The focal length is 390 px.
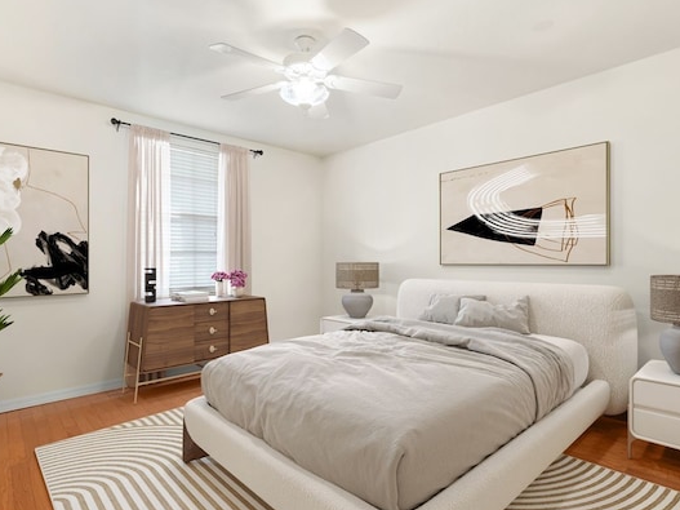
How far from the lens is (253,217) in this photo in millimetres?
4749

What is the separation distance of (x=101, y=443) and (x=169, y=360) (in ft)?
3.25

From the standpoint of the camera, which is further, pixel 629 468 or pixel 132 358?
pixel 132 358

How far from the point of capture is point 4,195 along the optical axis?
3.13 meters

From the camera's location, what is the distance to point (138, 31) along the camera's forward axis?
2.44 m

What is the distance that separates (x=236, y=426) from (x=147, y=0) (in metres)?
2.34

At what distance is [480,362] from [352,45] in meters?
1.84

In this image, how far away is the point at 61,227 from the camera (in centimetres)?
339

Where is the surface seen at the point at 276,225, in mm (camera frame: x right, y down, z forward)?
(-801, -373, 4963)

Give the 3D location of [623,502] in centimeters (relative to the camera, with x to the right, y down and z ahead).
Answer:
(141, 123, 196)

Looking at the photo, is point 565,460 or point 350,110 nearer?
point 565,460

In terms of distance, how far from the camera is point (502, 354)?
7.40 feet

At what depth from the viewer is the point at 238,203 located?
451 centimetres

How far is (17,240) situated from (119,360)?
4.44ft

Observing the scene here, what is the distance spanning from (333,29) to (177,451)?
280 cm

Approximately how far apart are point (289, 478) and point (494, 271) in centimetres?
276

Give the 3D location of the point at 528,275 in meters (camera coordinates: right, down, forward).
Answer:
(1.64, 0.18, 3.46)

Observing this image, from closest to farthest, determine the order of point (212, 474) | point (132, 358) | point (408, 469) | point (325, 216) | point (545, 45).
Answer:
1. point (408, 469)
2. point (212, 474)
3. point (545, 45)
4. point (132, 358)
5. point (325, 216)

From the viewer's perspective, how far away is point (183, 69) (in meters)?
2.92

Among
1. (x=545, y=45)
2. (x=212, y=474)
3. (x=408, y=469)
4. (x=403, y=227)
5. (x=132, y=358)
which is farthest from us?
(x=403, y=227)

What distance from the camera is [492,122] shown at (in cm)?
369

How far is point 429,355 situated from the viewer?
7.60ft

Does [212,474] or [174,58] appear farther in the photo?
[174,58]
